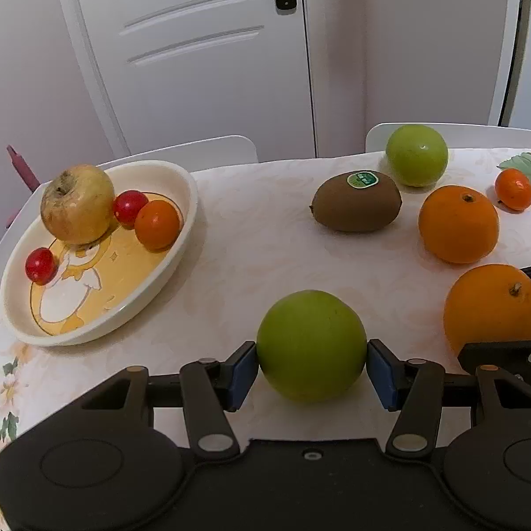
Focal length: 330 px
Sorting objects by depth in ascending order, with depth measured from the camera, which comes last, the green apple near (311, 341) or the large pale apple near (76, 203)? The large pale apple
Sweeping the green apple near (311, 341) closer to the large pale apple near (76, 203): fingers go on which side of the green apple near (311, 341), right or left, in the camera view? Right
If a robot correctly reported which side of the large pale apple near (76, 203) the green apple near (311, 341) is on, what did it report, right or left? Right
